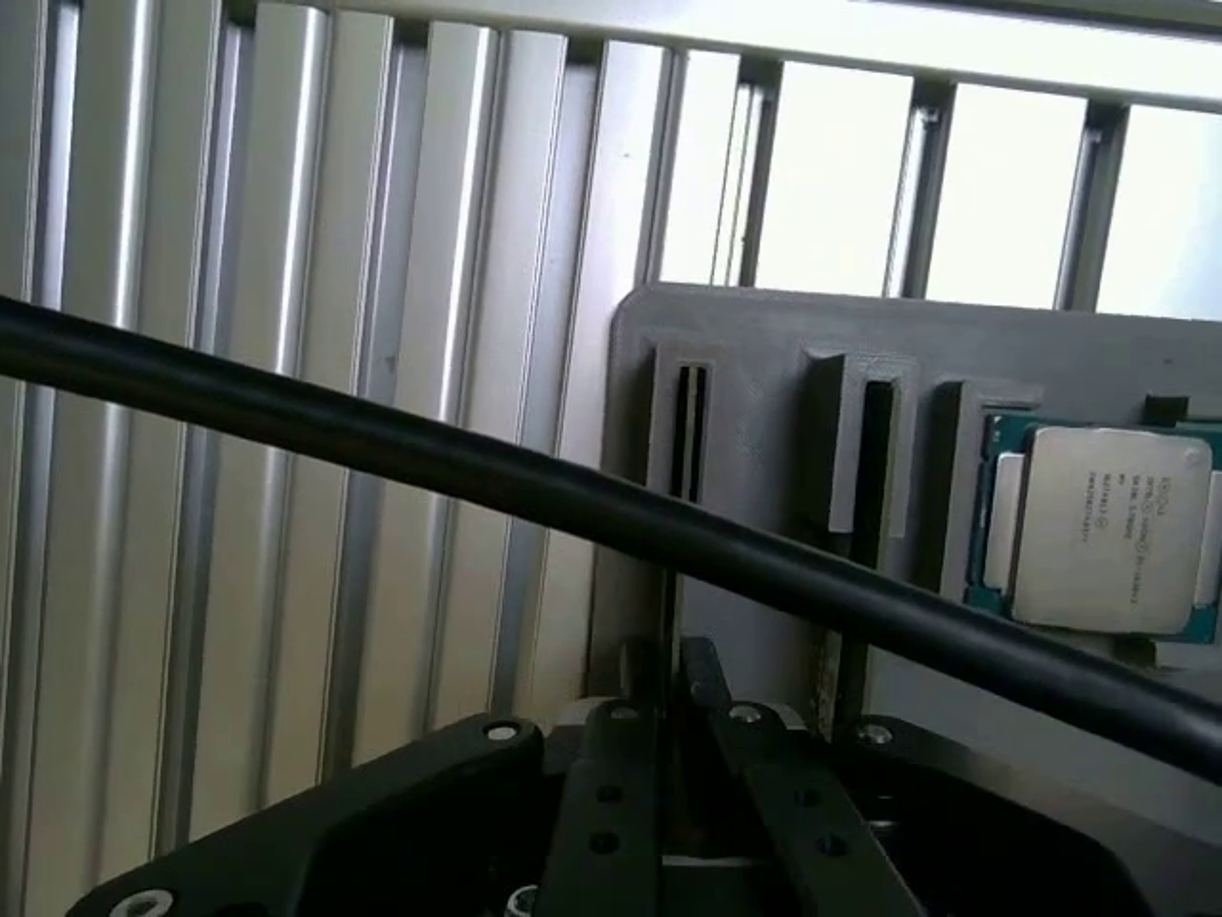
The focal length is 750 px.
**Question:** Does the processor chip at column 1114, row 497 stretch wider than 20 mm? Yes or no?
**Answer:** yes

